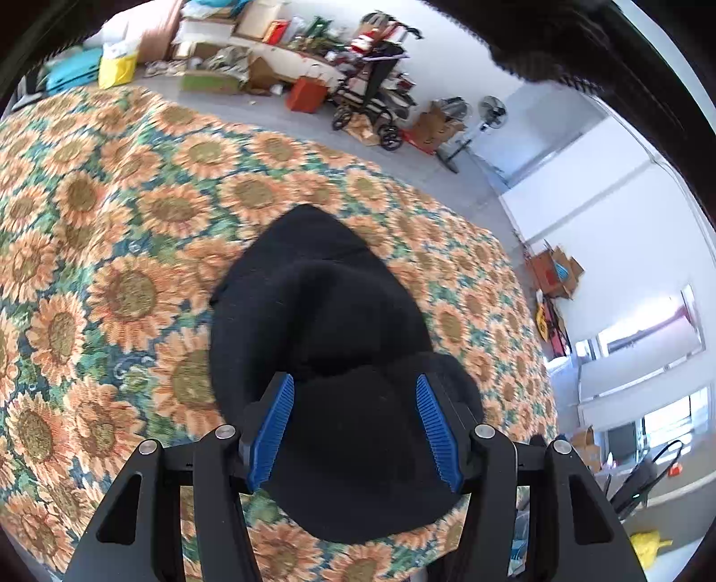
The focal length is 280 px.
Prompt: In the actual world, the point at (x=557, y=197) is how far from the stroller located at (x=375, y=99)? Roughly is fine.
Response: 2.7 meters

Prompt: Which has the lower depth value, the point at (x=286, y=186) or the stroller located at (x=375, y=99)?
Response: the point at (x=286, y=186)

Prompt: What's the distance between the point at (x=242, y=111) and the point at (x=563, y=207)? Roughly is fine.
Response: 3.6 meters

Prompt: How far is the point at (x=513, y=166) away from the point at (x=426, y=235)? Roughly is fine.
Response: 4.4 meters

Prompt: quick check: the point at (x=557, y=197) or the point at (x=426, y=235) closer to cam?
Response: the point at (x=426, y=235)

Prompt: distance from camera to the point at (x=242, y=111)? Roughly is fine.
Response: 1.3 meters

